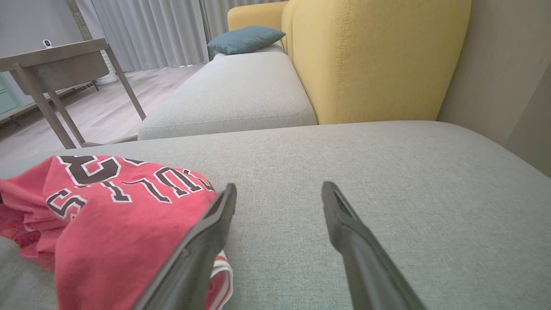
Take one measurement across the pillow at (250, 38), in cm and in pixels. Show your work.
Real size ≈ 52.3 cm
Endpoints: (213, 49), (280, 31)
Size in pixels = √((280 − 213)² + (49 − 31)²) = 69 px
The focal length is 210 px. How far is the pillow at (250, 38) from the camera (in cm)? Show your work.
Distance = focal length × real size ÷ size in pixels = 210 × 52.3 ÷ 69 = 159.2 cm
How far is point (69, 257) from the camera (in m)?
0.123
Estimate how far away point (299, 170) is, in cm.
30.7
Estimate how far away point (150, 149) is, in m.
0.416
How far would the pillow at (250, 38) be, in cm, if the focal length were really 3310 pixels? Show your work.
Distance = focal length × real size ÷ size in pixels = 3310 × 52.3 ÷ 69 = 2508.9 cm
